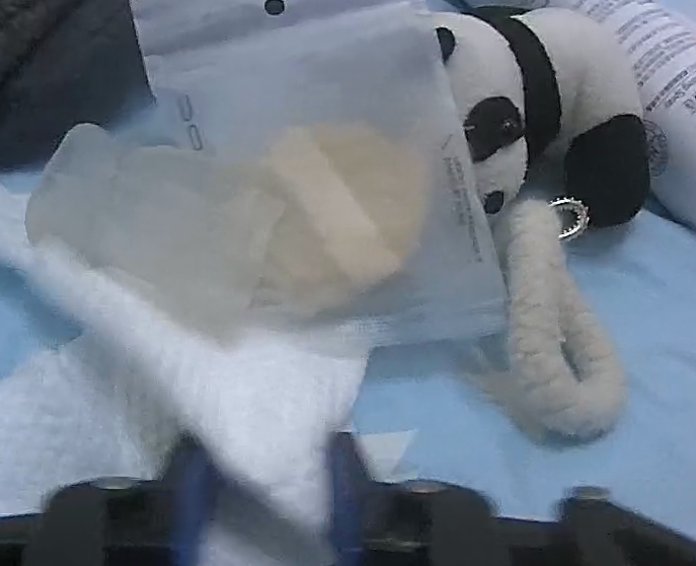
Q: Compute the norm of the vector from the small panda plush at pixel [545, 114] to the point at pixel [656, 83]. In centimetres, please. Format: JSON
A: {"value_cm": 6.1}
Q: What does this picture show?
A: A gripper is holding a white cloth near a translucent packet with a round beige item, a panda plush with a braided loop, and a white printed container, on a light blue surface.
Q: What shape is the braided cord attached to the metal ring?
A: It is bent into a narrow, elongated loop.
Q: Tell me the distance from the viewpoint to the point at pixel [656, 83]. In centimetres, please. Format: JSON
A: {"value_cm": 25.9}
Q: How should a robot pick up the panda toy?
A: Grip it gently around its soft body and lift it without snagging the attached loop.
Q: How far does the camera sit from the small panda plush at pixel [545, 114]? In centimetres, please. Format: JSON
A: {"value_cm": 23.4}
